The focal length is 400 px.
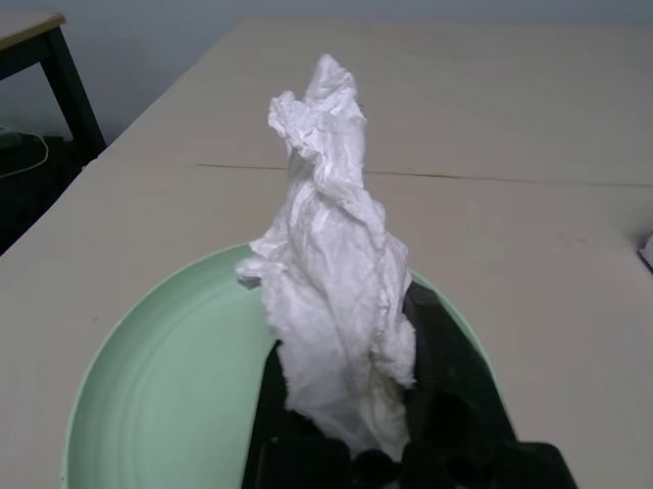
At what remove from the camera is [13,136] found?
1.62m

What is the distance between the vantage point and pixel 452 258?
0.29m

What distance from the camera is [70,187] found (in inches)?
14.38

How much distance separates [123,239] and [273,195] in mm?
126

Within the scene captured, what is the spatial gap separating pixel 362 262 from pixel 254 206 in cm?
26.0

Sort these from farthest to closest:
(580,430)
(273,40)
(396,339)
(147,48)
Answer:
(147,48), (273,40), (580,430), (396,339)

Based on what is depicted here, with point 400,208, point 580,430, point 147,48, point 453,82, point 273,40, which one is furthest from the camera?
point 147,48

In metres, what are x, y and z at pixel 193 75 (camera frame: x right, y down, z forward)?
(-0.201, -0.258, 0.592)

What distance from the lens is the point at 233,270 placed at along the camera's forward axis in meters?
0.24

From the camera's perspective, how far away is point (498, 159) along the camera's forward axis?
0.39 metres

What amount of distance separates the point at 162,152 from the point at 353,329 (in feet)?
1.27

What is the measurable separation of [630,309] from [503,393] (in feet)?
0.38

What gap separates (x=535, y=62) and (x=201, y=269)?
625 mm

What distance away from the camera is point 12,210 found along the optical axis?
1.28m

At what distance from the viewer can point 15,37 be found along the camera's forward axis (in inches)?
30.29

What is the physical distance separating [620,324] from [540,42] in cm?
63.8

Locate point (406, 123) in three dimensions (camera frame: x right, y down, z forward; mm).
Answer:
(91, -143, 457)

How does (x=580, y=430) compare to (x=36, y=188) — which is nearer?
(x=580, y=430)

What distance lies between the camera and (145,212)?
0.34m

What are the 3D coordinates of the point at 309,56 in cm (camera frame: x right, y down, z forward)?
(-3.0, -31.5, 65.1)

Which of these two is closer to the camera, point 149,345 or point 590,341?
point 149,345

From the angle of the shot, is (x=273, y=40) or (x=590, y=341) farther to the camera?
(x=273, y=40)

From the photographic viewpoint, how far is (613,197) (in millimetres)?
346
